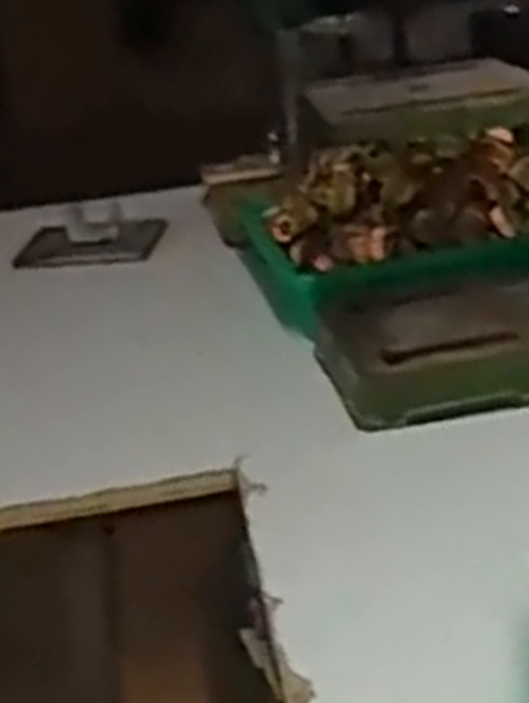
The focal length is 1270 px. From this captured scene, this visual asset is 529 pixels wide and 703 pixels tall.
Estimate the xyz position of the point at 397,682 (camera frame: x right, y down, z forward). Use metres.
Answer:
(0.072, 0.178, 0.690)

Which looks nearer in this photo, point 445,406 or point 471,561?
point 471,561

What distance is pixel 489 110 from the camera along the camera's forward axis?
0.809 metres

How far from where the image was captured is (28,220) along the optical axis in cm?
130.8

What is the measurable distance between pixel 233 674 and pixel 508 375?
44.5 centimetres

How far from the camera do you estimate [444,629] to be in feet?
2.281

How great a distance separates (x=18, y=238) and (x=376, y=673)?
726mm

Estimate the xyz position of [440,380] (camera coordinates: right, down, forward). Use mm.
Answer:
(121, 20, 866)

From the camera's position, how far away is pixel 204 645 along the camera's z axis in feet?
3.912

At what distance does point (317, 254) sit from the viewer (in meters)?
1.045

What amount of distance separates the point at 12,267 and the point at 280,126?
0.294 meters

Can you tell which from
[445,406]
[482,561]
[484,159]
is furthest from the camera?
[484,159]

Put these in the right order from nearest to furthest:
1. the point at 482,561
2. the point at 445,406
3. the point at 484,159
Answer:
the point at 482,561, the point at 445,406, the point at 484,159

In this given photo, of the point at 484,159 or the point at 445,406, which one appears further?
the point at 484,159

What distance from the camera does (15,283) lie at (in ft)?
4.095

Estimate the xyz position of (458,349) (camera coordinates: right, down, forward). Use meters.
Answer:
(0.137, -0.001, 0.893)

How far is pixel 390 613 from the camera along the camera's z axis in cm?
68.8

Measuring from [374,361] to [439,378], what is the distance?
4.8cm

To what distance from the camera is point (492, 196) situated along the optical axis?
3.458 ft

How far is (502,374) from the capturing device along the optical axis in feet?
2.841

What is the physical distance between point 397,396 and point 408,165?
10.54 inches

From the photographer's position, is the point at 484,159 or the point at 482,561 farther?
the point at 484,159

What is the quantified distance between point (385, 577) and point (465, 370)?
0.215m
